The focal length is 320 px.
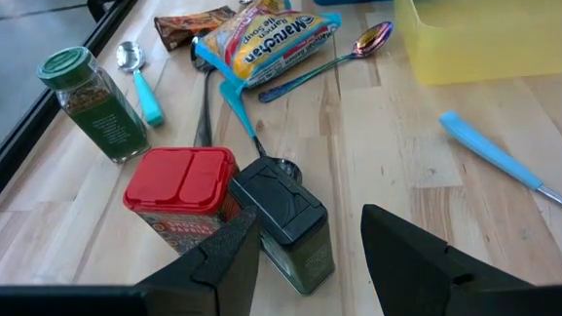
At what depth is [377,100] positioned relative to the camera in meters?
0.32

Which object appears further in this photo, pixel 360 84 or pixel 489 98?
pixel 360 84

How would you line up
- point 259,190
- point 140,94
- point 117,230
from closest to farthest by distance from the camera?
point 259,190, point 117,230, point 140,94

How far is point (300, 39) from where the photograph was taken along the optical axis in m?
0.35

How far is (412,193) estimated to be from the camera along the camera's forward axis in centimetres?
24.7

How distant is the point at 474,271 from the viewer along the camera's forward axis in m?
0.06

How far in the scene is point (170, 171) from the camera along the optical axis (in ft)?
0.64

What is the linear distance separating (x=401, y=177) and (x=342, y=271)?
0.304 feet

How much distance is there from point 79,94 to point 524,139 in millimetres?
374

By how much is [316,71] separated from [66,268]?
1.006ft

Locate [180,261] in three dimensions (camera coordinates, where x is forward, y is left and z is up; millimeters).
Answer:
(67, 21, -22)

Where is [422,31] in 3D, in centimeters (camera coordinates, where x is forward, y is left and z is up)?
(27.8, -12.5, 11.1)

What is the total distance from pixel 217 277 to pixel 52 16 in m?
4.01

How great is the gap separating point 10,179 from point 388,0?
51.7 cm

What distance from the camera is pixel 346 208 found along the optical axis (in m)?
0.25

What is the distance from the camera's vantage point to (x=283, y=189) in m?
0.17

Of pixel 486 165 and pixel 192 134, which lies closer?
pixel 486 165

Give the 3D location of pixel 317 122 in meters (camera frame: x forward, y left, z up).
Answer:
(0.314, -0.036, 0.035)

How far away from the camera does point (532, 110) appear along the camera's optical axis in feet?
0.91

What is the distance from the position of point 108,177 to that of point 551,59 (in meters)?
0.44

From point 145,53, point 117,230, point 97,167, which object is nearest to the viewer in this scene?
point 117,230

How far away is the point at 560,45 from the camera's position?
0.891 ft

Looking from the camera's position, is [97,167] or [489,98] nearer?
[489,98]
